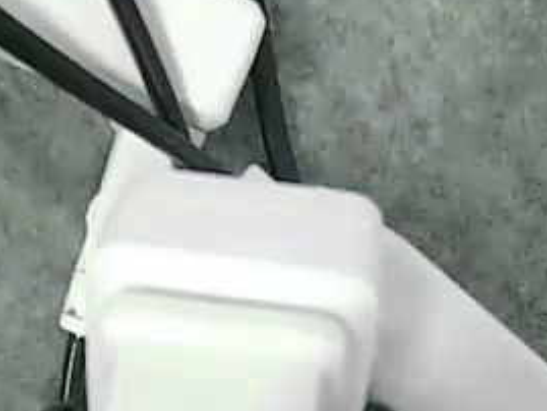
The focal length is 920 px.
Prompt: From where the camera stands, is the white plug at [232, 330] or the spot at pixel [90, 135] closer?
Response: the white plug at [232, 330]

Prompt: What's the z-distance of the white socket block at [476, 373] from the camera? A rough figure will do.
Response: 5 in

Prompt: I need to know if the spot at pixel [474, 180] is closer than 5 in to the camera. True or false?
Response: false

Prompt: How far are the spot at pixel [70, 180] and the white plug at [232, 330] from each other? A rough figure will do.
Response: 3 in

Prompt: How far off is the spot at pixel [446, 338] from whoever took this picture? A rough figure will do.
Response: 5 in

